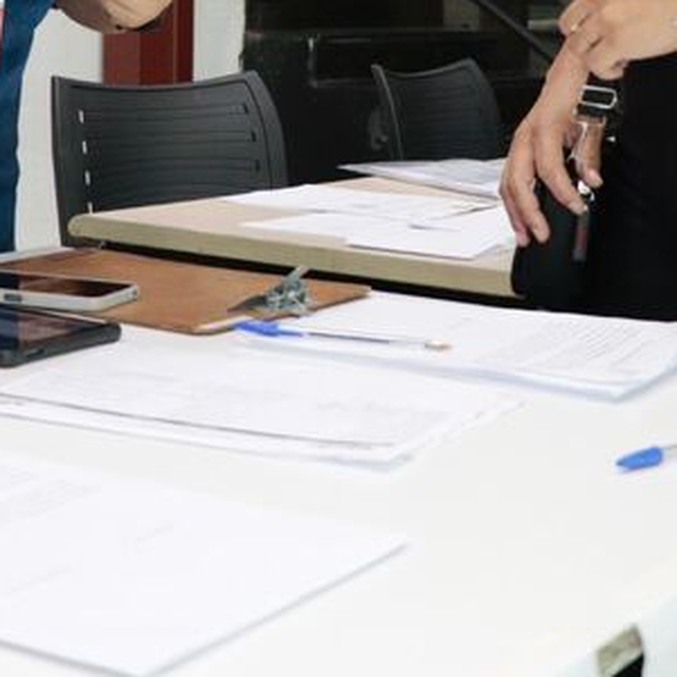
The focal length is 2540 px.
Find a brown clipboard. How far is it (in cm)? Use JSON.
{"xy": [172, 286], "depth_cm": 171.2}
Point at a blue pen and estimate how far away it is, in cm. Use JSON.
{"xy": [318, 334], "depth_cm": 157.7}
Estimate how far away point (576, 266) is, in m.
1.689
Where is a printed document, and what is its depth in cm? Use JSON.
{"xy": [34, 554], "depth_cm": 117.0}
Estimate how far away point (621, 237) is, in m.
1.673
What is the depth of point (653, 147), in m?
1.628
